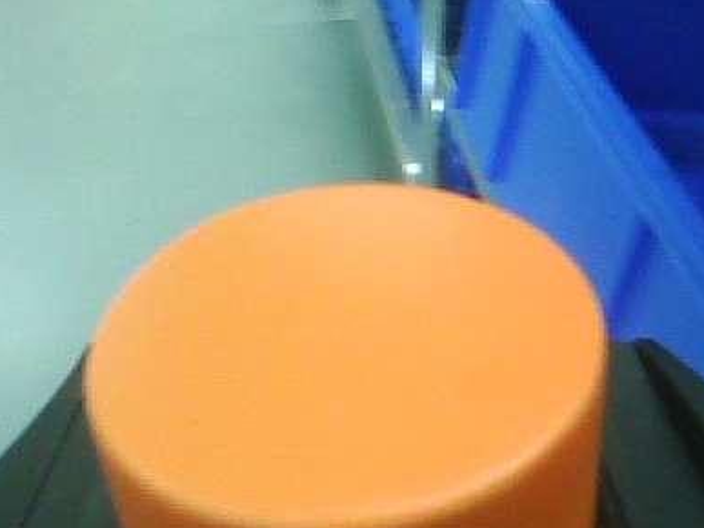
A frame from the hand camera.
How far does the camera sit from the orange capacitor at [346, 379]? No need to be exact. ~8 cm
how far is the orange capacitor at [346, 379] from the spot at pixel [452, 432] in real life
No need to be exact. ~1 cm
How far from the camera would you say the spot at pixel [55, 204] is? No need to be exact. ~180 cm
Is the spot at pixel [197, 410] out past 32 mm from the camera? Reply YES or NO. YES
